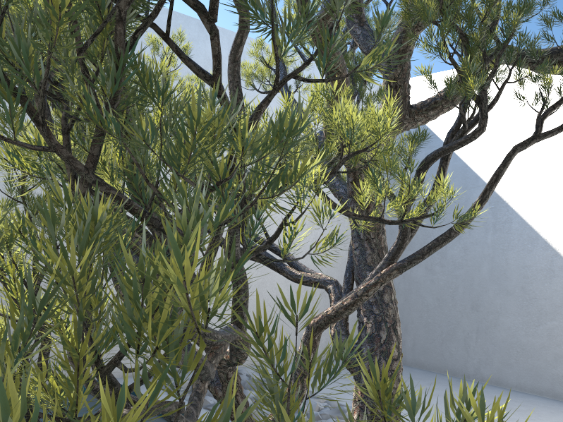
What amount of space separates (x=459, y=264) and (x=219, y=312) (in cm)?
215

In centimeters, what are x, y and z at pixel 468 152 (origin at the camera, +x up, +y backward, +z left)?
(52, -550, -165)

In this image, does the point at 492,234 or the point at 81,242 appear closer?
the point at 81,242

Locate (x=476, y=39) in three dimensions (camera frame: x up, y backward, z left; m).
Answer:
(0.37, -1.36, -0.42)

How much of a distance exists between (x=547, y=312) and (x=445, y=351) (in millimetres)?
1028

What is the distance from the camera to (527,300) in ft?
16.1

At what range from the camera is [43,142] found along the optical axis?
0.51 meters

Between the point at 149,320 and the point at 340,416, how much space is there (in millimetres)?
3661

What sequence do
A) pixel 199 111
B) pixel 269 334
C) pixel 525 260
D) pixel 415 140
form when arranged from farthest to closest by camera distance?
pixel 525 260 > pixel 415 140 > pixel 199 111 > pixel 269 334

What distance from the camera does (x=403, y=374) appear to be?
5.32 meters

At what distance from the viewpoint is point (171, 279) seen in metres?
0.25

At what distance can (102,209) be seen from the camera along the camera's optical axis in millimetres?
370

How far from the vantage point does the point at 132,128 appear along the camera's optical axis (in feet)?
1.30

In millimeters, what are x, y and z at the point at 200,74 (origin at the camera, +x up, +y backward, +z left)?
(115, -543, 69)

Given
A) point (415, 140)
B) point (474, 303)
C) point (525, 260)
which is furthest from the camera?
point (474, 303)

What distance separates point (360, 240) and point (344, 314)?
0.52m

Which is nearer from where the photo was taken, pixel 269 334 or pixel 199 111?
pixel 269 334

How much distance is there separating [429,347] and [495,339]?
69cm

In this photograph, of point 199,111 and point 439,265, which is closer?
point 199,111

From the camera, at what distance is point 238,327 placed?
49.8 inches

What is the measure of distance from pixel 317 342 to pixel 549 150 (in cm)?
391

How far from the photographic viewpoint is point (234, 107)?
1.66ft

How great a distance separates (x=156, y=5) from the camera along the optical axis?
47cm
